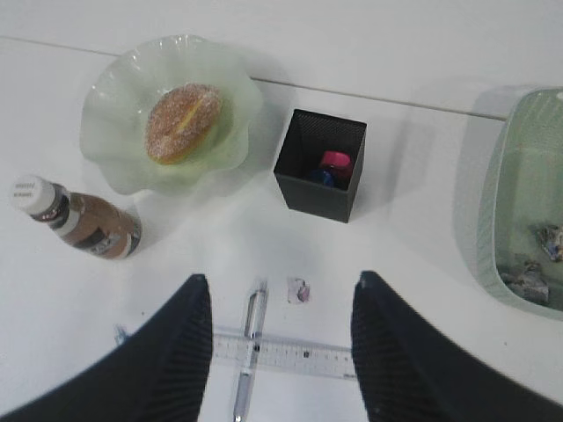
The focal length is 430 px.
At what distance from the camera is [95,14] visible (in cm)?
64.9

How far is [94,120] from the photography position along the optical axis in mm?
518

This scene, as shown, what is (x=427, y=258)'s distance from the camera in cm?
45.7

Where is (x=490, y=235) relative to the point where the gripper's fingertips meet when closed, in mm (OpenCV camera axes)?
(178, 10, 250)

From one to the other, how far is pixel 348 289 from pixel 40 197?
0.999 feet

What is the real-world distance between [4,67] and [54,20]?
0.10 meters

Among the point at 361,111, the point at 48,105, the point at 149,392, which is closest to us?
the point at 149,392

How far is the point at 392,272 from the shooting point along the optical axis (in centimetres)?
45.8

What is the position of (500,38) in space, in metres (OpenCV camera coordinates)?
(0.268, -0.192, 0.535)

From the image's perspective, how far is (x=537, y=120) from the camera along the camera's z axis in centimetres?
44.8

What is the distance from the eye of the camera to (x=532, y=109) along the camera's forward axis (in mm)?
434

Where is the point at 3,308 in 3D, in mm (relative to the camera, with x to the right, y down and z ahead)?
(-327, 134, 510)

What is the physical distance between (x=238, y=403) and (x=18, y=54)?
0.58m

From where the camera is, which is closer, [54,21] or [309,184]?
[309,184]

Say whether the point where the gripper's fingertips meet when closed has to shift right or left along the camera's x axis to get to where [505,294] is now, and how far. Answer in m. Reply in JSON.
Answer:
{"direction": "right", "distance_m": 0.184}

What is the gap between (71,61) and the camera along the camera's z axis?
625 mm

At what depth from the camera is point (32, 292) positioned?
0.51m

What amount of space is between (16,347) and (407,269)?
444 mm

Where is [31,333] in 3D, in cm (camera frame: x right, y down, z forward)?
(-28.6, 15.9, 49.4)

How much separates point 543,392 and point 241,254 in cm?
32.2

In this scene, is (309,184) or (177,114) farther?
(177,114)

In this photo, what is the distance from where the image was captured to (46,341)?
0.49m

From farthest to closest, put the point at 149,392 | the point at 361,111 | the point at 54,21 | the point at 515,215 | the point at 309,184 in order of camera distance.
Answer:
the point at 54,21
the point at 361,111
the point at 515,215
the point at 309,184
the point at 149,392

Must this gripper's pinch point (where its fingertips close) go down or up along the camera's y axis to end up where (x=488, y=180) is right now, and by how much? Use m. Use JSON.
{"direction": "up", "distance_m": 0.038}

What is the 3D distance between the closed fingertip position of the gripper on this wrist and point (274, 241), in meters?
0.37

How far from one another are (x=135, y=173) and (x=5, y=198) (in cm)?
19.2

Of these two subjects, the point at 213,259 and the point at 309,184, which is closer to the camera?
the point at 309,184
